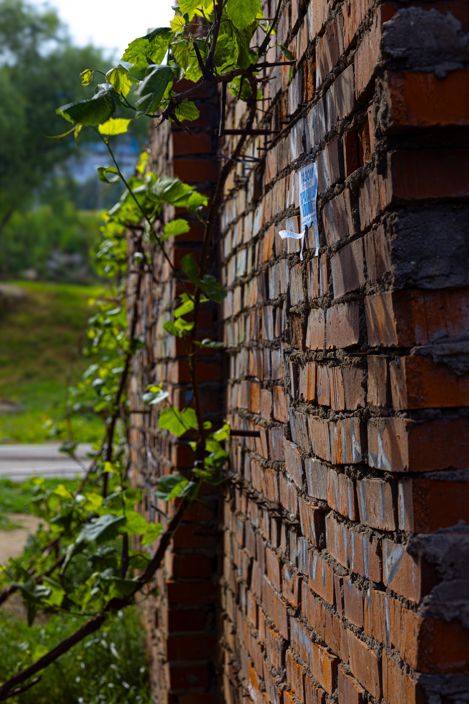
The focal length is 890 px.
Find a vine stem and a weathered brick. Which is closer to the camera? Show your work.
Vine stem: pixel (203, 255), depth ≈ 177.6 cm
Weathered brick: pixel (348, 268), depth ≈ 117.2 cm
Comparison: 117.2 < 177.6
Closer: weathered brick
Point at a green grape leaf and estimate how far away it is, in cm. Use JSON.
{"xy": [92, 107], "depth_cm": 130.2}
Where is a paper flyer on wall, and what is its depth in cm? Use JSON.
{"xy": [306, 206], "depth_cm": 132.1}
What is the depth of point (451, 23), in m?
1.023
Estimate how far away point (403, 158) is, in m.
1.042
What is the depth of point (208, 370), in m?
2.043
